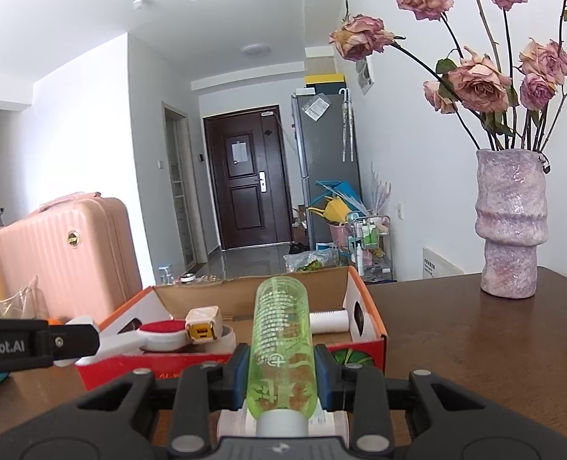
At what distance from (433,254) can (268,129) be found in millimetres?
3747

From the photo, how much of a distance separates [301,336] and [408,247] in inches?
66.22

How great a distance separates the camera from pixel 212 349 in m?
0.36

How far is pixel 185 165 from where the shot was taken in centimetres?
395.1

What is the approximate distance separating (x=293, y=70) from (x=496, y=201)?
4354 mm

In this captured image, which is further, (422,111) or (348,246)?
(348,246)

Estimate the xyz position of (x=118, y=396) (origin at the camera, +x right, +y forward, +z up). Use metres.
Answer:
(-0.047, 0.071, -0.045)

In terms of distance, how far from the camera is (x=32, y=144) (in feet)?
8.29

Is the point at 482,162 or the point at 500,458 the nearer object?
the point at 500,458

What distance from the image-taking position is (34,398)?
272mm

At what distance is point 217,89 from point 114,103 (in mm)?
2251

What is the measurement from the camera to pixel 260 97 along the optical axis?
4.43 meters

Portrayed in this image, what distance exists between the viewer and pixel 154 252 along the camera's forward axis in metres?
2.83

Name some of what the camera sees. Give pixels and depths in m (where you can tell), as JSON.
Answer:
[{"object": "box", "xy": [366, 354], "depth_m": 0.240}, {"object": "wooden table", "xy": [472, 344], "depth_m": 0.314}, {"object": "green transparent bottle", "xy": [281, 344]}, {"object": "white container", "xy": [235, 422], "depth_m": 0.167}]

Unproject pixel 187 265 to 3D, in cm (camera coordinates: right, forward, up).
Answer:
(-117.0, 369.7, -41.5)

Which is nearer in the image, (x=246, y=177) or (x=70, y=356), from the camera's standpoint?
(x=70, y=356)

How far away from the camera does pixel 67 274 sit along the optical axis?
45.3cm

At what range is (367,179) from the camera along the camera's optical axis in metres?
2.60
